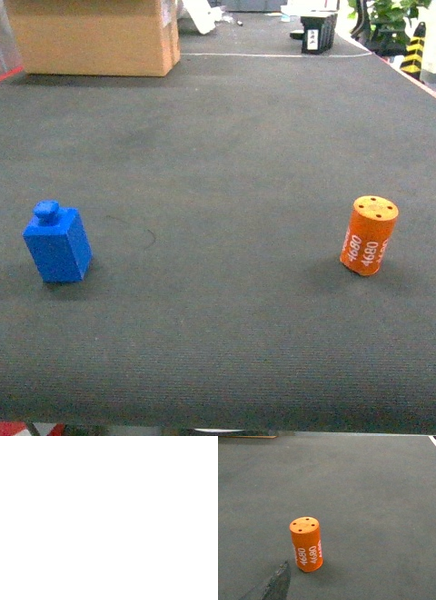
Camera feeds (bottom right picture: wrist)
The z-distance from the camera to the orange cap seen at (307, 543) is 38.0cm.
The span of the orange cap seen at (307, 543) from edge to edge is 4.2cm.
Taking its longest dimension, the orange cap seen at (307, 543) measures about 9.1cm.
